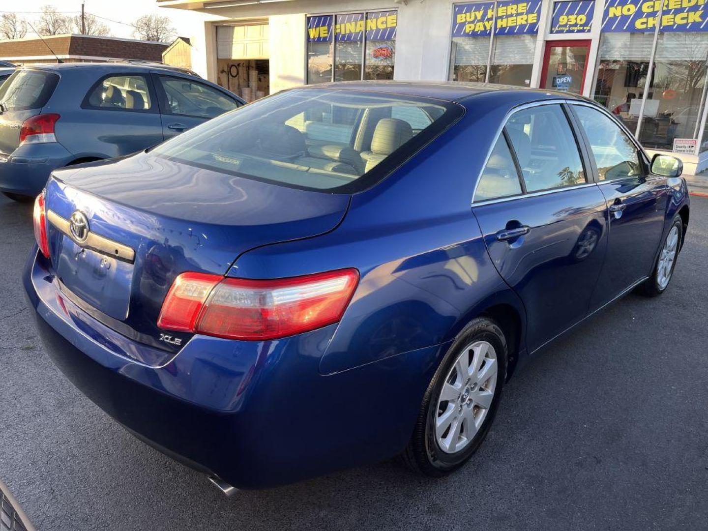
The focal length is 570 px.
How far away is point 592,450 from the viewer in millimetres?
2707

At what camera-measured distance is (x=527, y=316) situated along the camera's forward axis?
2.66m

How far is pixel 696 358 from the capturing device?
3697 millimetres

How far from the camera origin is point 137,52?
4109 cm

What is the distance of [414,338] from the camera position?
1.99 m

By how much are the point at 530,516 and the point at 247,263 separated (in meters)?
1.55

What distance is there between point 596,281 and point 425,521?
1771 millimetres

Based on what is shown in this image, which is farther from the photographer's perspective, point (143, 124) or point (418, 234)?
point (143, 124)

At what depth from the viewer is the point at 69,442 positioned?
260 cm

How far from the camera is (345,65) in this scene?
14.6 metres

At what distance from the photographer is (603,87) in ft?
36.1

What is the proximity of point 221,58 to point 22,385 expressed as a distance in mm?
17020

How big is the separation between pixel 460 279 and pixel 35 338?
9.12ft

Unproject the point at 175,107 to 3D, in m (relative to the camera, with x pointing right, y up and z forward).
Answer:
(-1.99, 1.76, 6.38)

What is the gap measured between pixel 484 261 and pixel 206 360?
116 cm

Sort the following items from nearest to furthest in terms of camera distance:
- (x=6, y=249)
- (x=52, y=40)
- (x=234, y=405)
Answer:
(x=234, y=405) → (x=6, y=249) → (x=52, y=40)

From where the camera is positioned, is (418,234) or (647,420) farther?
(647,420)

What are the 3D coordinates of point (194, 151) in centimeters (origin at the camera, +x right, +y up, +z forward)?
(-74, 53, 266)

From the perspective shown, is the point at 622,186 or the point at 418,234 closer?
the point at 418,234

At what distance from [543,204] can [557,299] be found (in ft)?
1.71

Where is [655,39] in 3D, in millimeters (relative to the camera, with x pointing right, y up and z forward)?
(5333, 4003, 10117)

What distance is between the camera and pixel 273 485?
5.99ft

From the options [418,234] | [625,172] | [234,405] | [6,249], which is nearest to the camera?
[234,405]
